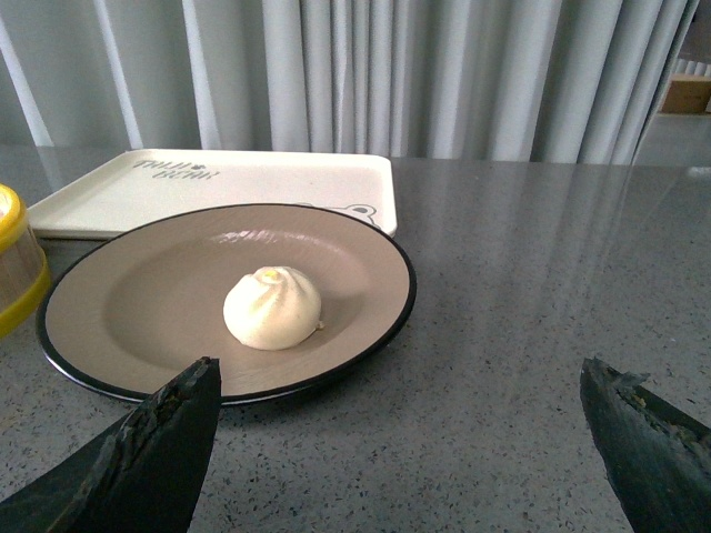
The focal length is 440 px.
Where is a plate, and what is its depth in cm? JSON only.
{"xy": [134, 311], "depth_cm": 28.7}
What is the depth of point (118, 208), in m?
0.500
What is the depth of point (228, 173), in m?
0.599
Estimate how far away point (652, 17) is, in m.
0.560
